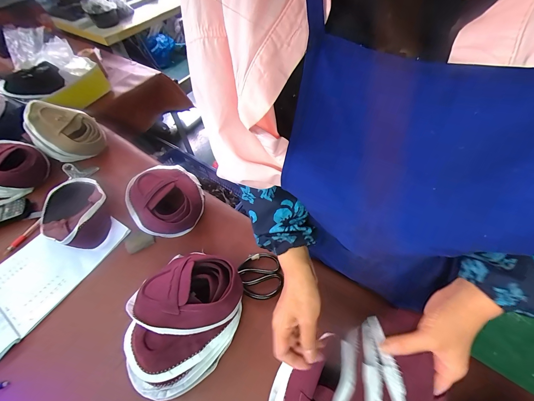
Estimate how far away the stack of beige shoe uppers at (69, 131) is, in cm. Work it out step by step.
Edge pixels: (22, 124), (106, 145)
Actual size ≈ 28.1 cm
Apparent size = √((106 - 22)² + (145 - 124)²) = 87 px
Focal length ≈ 240 px
Depth = focal length × actual size / apparent size = 240 × 28.1 / 87 = 77.5 cm
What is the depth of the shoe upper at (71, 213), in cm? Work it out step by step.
Edge pixels: (40, 218), (111, 218)
Actual size ≈ 19.7 cm
Apparent size = 111 - 40 = 71 px
Depth = focal length × actual size / apparent size = 240 × 19.7 / 71 = 66.6 cm
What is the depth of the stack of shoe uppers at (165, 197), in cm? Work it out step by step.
Edge pixels: (125, 200), (205, 200)
Actual size ≈ 21.3 cm
Apparent size = 205 - 125 = 80 px
Depth = focal length × actual size / apparent size = 240 × 21.3 / 80 = 63.9 cm
